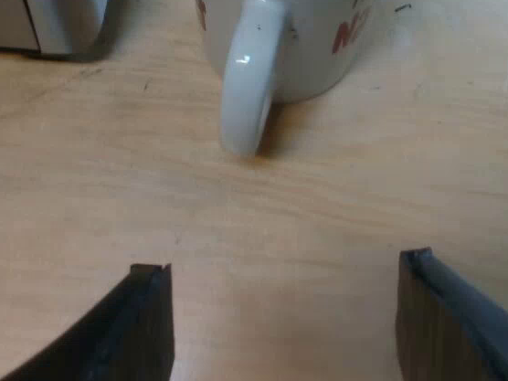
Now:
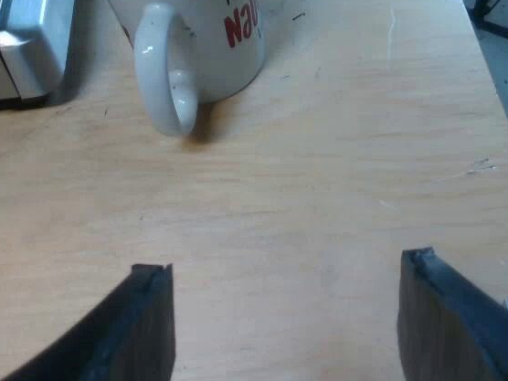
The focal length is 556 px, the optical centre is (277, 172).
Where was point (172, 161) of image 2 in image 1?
[223, 173]
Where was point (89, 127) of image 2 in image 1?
[122, 102]
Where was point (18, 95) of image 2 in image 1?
[38, 48]
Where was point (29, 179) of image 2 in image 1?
[40, 159]
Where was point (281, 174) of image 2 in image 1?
[356, 220]
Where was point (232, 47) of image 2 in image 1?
[334, 53]
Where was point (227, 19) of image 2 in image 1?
[344, 24]
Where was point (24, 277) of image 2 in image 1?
[22, 293]
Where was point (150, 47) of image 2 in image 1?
[248, 58]
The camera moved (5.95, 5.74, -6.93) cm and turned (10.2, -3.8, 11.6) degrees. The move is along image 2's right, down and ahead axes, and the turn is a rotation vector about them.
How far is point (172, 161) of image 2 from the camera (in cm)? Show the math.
In image 1: (223, 173)
Lens distortion: small
Corrected for the turn = (223, 173) rotated by (-10.2, 3.8, -11.6) degrees = (271, 280)
Disparity in y = 280 - 161 = 119 px
Pixels from centre = 280 - 172 = 108 px
Depth = (focal length × move down - pixels from centre × move ahead) / disparity = (556 × 5.74 - 108 × (-6.93)) / 119 = (3191.44 - (-748.44)) / 119 = 3939.88 / 119 = 33.1 cm
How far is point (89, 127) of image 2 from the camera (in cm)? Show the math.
In image 1: (122, 102)
Lens distortion: small
Corrected for the turn = (122, 102) rotated by (-10.2, 3.8, -11.6) degrees = (160, 229)
Disparity in y = 229 - 127 = 102 px
Pixels from centre = 229 - 172 = 57 px
Depth = (focal length × move down - pixels from centre × move ahead) / disparity = (556 × 5.74 - 57 × (-6.93)) / 102 = (3191.44 - (-395.01)) / 102 = 3586.45 / 102 = 35.2 cm
